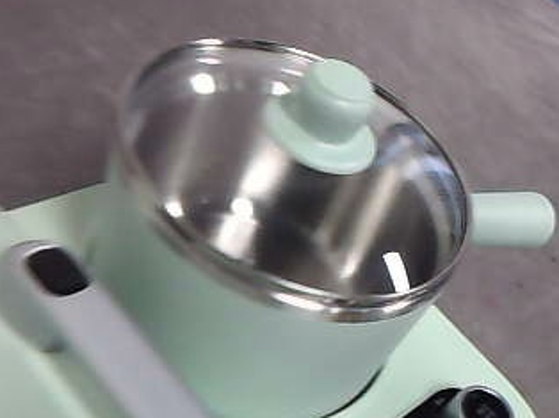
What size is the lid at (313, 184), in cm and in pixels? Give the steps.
Actual size ≈ 15.3 cm
Edges: (119, 130), (467, 227)
Size in pixels = √((467 − 119)² + (227 − 130)²) = 361 px
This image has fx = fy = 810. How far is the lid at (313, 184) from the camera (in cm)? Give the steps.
Depth = focal length × actual size / size in pixels = 810 × 15.3 / 361 = 34.3 cm
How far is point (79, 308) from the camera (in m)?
0.276
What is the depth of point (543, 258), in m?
0.622
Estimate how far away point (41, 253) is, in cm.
28.5
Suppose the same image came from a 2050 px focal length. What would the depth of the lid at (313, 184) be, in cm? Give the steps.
Depth = focal length × actual size / size in pixels = 2050 × 15.3 / 361 = 86.9 cm
